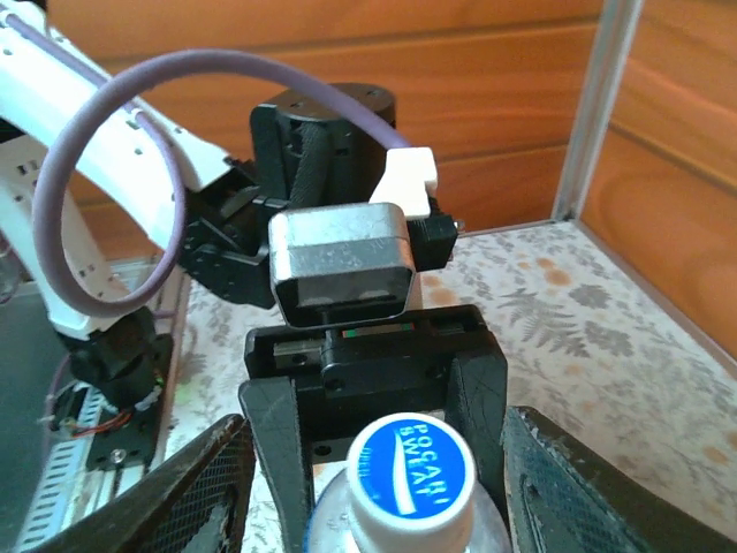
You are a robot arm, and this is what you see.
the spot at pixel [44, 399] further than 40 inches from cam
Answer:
no
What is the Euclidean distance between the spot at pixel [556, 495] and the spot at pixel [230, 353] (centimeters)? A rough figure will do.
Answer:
60 centimeters
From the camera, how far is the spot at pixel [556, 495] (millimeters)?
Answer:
71 millimeters
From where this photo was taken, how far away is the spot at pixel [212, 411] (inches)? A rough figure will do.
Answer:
22 inches
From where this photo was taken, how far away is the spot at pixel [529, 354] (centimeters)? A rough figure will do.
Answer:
61 centimeters
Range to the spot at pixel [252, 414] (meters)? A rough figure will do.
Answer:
0.16 meters
